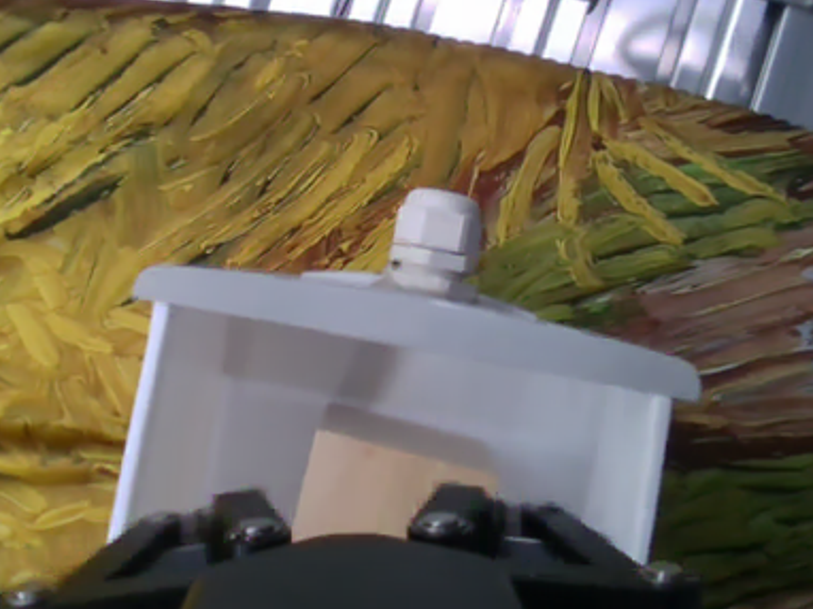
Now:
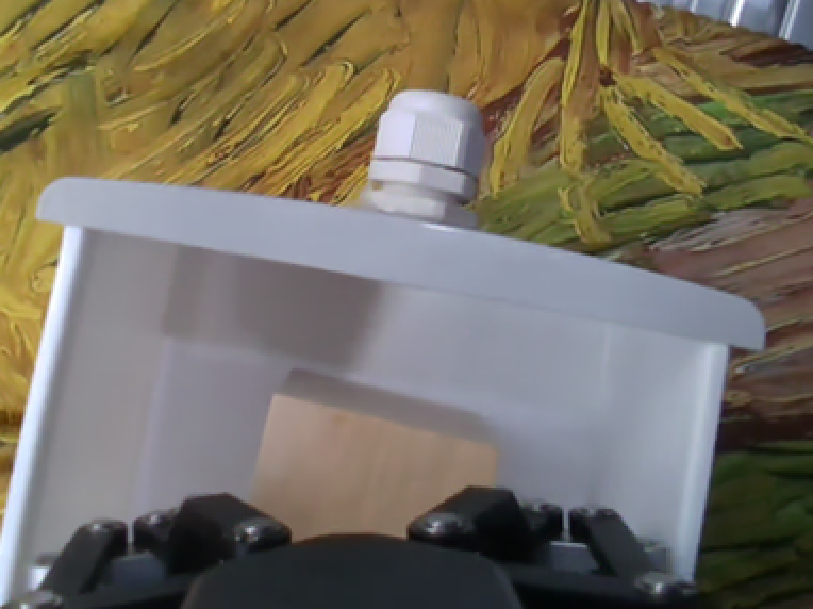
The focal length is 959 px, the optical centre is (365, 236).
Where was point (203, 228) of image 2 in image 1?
[259, 306]
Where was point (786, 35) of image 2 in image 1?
[756, 104]
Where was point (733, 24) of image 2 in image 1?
[708, 97]
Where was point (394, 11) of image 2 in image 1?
[412, 86]
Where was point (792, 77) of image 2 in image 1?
[761, 142]
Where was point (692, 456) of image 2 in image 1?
[641, 485]
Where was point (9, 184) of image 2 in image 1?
[84, 237]
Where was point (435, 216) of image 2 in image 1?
[441, 290]
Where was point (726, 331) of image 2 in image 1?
[668, 386]
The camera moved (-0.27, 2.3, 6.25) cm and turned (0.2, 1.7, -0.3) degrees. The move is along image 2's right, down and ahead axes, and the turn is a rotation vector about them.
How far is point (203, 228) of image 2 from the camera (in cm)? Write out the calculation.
In image 1: (259, 306)
Lens distortion: small
With the camera's turn undone = (259, 306) rotated by (-0.2, -1.7, 0.3) degrees = (230, 309)
Parallax in y = 309 − 228 = 81 px
Pixels from centre = 309 − 236 = 73 px
Depth = (focal length × move down − pixels from centre × move ahead) / parallax = (959 × 2.3 − 73 × 6.25) / 81 = (2205.7 − 456.25) / 81 = 1749.45 / 81 = 21.6 cm
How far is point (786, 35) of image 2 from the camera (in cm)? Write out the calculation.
In image 1: (756, 104)
Lens distortion: small
With the camera's turn undone = (756, 104) rotated by (-0.2, -1.7, 0.3) degrees = (724, 111)
Parallax in y = 111 − 35 = 76 px
Pixels from centre = 111 − 236 = -125 px
Depth = (focal length × move down − pixels from centre × move ahead) / parallax = (959 × 2.3 − (-125) × 6.25) / 76 = (2205.7 − (-781.25)) / 76 = 2986.95 / 76 = 39.3 cm
